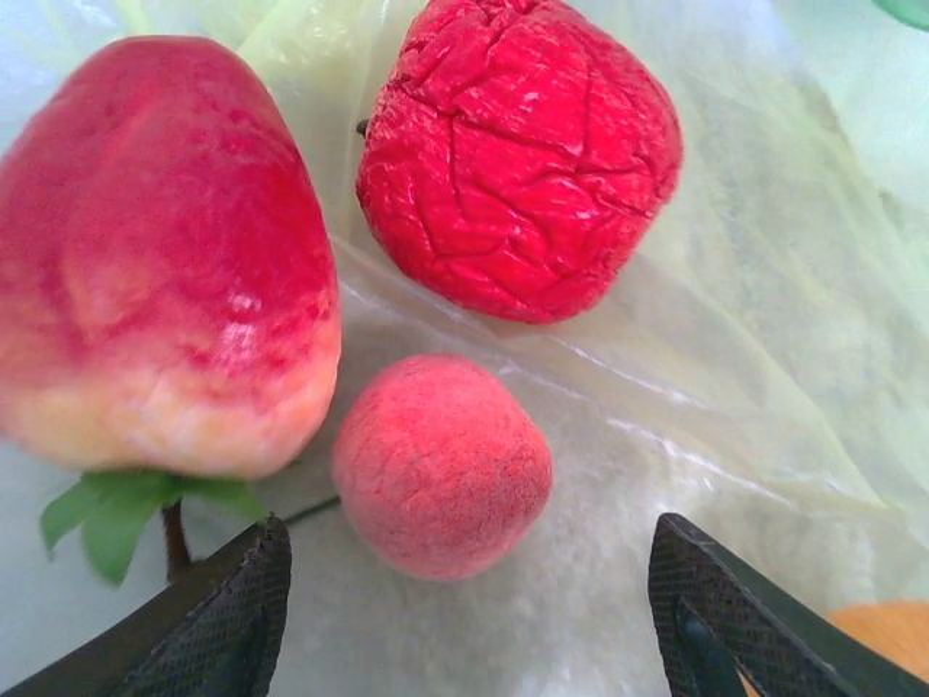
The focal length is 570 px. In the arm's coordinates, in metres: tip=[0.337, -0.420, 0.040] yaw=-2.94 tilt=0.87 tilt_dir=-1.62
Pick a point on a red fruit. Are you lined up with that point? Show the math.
Red fruit: pixel (172, 327)
Going straight down, the gripper lands at: (468, 547)
Gap right in the picture: about -0.047 m
Gap up in the picture: about 0.027 m
Picture right, in the arm's axes = (cos(yaw), sin(yaw)) = (cos(-2.94), sin(-2.94)) = (-0.980, -0.200)
Picture up, in the arm's axes = (-sin(yaw), cos(yaw)) = (0.200, -0.980)
Move = gap right * picture right + gap up * picture up = -0.047 * (-0.980, -0.200) + 0.027 * (0.200, -0.980) = (0.051, -0.017) m
Goal = tip + move = (0.337, -0.420) + (0.051, -0.017) = (0.388, -0.437) m
Distance to move = sqrt(0.051^2 + (-0.017)^2) = 0.054 m
Lined up (within 0.02 m)? 0.054 >= 0.02, so no
